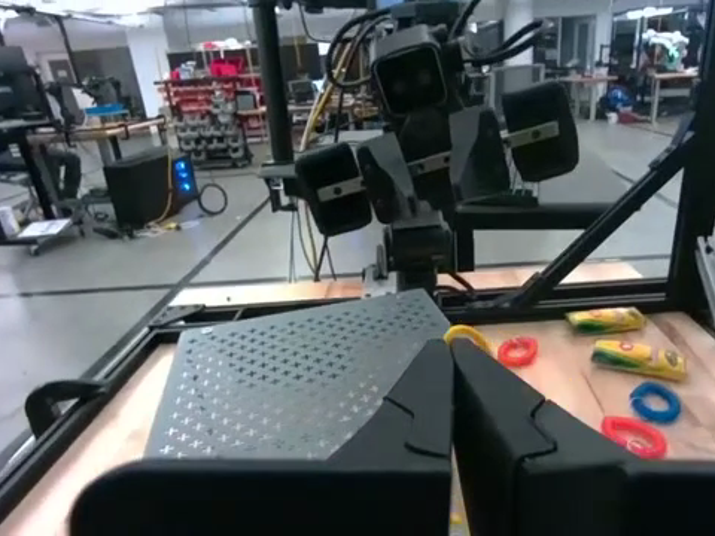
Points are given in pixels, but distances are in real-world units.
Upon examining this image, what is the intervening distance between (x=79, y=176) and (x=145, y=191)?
749mm

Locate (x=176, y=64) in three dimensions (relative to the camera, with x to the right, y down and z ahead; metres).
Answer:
(-1.847, -2.097, 5.174)

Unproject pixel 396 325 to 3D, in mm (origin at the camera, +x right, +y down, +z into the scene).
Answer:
(33, 47, 393)

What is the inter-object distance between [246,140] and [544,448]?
19.096ft

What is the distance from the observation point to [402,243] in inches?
23.26

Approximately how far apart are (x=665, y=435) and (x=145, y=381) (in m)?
0.57

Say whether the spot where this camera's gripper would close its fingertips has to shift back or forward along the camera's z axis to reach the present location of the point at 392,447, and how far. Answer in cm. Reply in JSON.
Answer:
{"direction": "back", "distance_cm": 4.8}

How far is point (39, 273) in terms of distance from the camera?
11.935ft

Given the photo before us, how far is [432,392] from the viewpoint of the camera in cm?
7.6

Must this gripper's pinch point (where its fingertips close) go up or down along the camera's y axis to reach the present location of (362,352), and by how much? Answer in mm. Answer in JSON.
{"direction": "down", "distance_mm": 43}

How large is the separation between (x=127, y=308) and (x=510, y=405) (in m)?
3.18

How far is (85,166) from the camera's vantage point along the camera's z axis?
16.062 feet

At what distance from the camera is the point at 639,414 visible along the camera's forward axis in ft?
1.46

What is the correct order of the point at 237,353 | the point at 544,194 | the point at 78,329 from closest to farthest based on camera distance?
the point at 237,353
the point at 544,194
the point at 78,329

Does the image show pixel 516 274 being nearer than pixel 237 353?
No

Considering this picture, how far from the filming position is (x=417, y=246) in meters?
0.59

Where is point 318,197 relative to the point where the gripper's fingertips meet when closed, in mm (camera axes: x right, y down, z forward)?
(-48, -70, 238)

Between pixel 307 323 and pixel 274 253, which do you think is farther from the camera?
pixel 274 253

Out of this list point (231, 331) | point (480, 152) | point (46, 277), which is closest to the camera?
point (480, 152)

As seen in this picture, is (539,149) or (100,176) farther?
(100,176)

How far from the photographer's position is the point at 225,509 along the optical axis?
0.04m

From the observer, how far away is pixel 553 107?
0.30 m

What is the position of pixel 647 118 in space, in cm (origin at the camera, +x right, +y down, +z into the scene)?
(299.3, -155.1, 468.6)

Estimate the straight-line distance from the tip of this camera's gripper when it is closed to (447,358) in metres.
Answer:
0.02

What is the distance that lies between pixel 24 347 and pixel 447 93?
2952mm

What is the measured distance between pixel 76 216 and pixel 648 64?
5.57 metres

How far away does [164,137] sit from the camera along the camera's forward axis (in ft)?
17.11
